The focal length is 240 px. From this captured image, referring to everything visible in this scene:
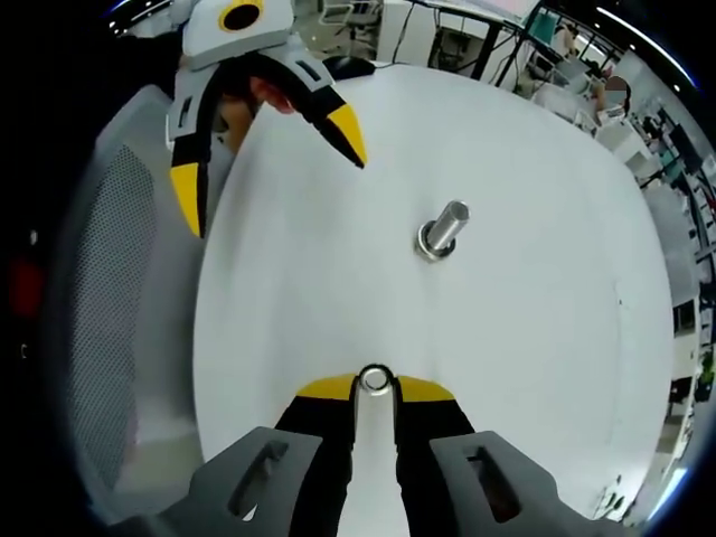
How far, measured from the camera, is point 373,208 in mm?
226

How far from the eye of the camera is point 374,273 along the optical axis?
0.207 meters

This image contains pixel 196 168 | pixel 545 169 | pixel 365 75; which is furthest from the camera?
pixel 365 75

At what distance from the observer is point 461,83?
330mm

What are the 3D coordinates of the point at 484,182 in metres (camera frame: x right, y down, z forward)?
(0.145, -0.111, 0.248)

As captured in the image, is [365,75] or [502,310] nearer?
[502,310]

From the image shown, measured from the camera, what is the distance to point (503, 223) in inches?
9.19

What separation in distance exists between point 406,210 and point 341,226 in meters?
0.066

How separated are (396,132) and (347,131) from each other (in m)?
0.150

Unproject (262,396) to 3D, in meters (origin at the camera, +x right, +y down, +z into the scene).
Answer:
(-0.088, 0.105, 0.169)

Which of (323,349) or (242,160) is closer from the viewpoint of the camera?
(323,349)

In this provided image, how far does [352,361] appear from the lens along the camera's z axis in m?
0.184

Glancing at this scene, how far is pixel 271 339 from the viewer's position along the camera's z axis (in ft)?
0.606

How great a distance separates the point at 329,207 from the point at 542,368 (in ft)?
0.924

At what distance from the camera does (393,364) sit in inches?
7.30

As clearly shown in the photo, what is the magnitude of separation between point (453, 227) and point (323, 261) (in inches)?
4.44

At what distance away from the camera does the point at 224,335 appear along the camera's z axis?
18.2cm

